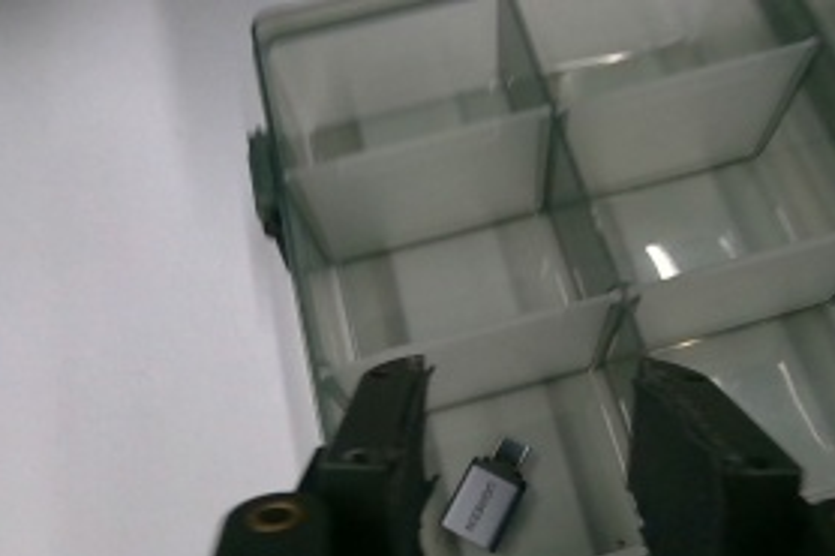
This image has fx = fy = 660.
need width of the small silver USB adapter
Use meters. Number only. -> 0.015
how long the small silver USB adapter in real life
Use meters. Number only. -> 0.026
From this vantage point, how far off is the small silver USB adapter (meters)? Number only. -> 0.152
